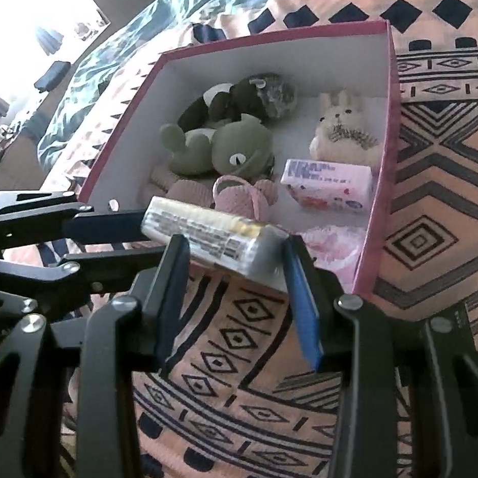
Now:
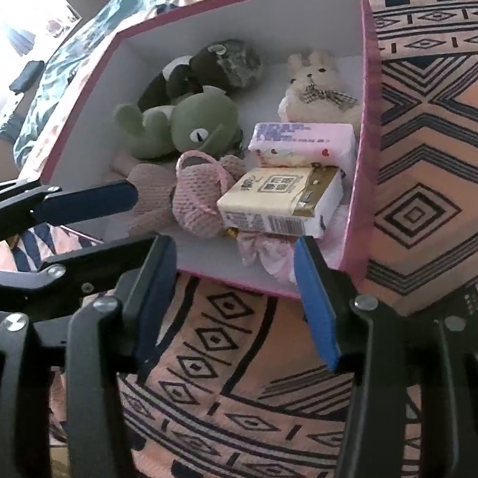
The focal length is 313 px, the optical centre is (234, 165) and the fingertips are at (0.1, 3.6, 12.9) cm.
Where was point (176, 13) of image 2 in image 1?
[220, 44]
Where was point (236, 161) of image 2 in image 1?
[269, 185]
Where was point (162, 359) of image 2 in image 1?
[187, 355]
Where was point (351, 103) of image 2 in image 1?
[372, 143]
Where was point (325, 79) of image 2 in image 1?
[350, 120]
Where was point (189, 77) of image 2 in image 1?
[230, 103]
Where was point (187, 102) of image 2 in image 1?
[227, 129]
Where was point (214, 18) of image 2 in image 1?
[255, 52]
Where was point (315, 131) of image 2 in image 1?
[339, 171]
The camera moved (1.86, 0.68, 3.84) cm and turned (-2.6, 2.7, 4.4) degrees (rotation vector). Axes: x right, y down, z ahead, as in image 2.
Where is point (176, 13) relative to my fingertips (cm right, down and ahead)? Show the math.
Match in image 1: (220, 44)
Lens distortion: too large to triangulate
Depth by eye ≈ 29.8 cm
Right of the camera ≈ -6.1 cm
Down from the camera ≈ -16.0 cm
Offset = (right, down, depth) - fingertips = (-6.1, -16.0, 29.8) - (0.1, 3.6, 12.9) = (-6.2, -19.6, 16.9) cm
Between the fingers? no
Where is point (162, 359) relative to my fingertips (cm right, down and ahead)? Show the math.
Match in image 1: (187, 355)
Lens distortion: too large to triangulate
Depth by eye ≈ 23.7 cm
Right of the camera ≈ -6.4 cm
Down from the camera ≈ 17.4 cm
Offset = (right, down, depth) - fingertips = (-6.4, 17.4, 23.7) - (0.1, 3.6, 12.9) = (-6.5, 13.8, 10.8) cm
Between the fingers? no
